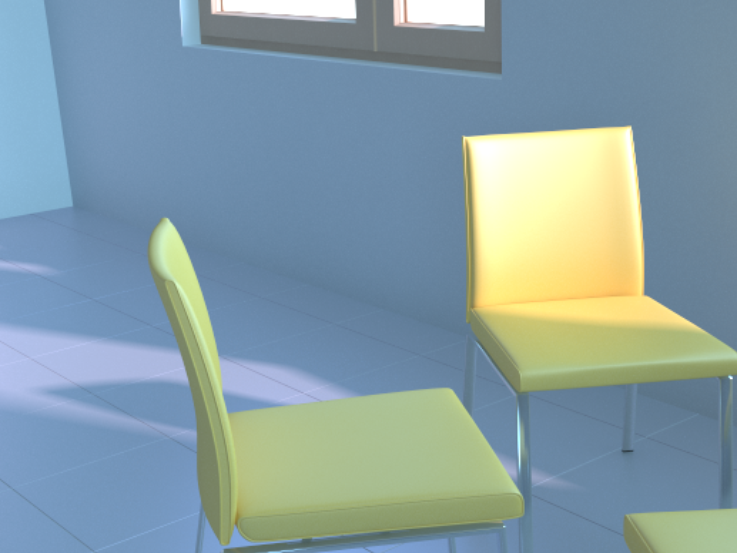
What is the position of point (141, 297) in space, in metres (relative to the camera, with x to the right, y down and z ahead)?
(-0.70, 0.07, 3.90)

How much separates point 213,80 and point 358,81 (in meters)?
0.75

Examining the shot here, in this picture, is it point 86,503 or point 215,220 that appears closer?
point 86,503

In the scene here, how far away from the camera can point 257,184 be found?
4086mm

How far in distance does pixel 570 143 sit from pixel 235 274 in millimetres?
1791

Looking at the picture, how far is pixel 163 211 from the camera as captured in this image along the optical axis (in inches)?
180

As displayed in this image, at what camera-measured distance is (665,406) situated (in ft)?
9.85

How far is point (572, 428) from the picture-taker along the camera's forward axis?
2892mm

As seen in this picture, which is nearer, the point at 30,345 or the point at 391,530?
the point at 391,530

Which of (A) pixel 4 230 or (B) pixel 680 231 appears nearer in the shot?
(B) pixel 680 231

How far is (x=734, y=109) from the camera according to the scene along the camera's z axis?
271 cm

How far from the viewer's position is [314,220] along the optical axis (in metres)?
3.89

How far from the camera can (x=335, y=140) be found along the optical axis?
374 cm

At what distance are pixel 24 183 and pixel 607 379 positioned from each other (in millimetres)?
3338

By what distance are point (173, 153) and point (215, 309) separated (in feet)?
2.97

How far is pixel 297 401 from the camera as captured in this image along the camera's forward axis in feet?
10.1

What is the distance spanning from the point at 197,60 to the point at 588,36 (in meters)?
1.67

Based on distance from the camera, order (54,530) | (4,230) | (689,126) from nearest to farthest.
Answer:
(54,530)
(689,126)
(4,230)

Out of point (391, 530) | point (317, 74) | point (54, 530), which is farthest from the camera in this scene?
point (317, 74)

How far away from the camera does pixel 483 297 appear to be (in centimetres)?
254

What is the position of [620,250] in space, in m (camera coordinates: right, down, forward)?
(0.50, -0.05, 2.57)

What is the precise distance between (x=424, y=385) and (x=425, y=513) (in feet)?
4.64

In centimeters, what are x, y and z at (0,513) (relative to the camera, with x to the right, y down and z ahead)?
(-74, 48, 252)
